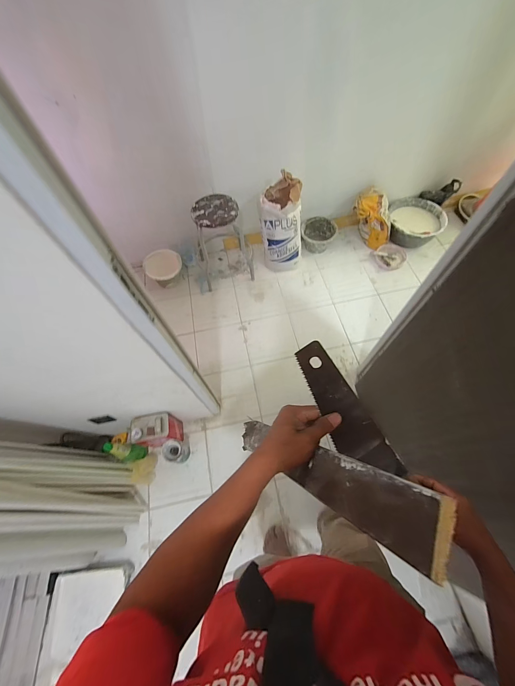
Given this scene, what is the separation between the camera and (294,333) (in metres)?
1.687

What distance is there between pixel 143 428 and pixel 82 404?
329mm

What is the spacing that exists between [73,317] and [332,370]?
124.9 centimetres

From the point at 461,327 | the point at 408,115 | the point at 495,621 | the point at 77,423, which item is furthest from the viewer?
the point at 408,115

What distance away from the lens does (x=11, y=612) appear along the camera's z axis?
3.454 feet

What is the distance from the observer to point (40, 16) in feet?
3.273

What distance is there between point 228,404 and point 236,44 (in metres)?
1.710

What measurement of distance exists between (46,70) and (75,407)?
143.2 centimetres

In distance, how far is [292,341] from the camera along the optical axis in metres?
1.657

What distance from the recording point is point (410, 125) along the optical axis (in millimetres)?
1670

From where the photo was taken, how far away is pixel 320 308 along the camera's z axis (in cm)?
176.9

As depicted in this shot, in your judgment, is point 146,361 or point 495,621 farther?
point 146,361

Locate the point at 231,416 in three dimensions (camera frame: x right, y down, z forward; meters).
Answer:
(-0.141, 0.405, 1.482)

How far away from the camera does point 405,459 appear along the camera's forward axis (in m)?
1.088

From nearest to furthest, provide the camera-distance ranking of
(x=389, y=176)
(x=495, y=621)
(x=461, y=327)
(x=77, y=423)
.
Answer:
(x=495, y=621) → (x=461, y=327) → (x=77, y=423) → (x=389, y=176)

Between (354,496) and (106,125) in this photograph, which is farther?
(106,125)

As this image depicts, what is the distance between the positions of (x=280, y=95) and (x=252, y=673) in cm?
193.5

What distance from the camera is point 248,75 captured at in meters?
1.296

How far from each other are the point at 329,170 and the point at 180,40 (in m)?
1.075

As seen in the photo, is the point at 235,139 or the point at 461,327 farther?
the point at 235,139

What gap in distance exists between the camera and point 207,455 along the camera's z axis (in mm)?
1399

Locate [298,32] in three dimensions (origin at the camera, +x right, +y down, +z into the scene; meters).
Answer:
(0.192, -1.444, 1.251)

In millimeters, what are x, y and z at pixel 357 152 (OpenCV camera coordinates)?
(662, -1263, 1787)
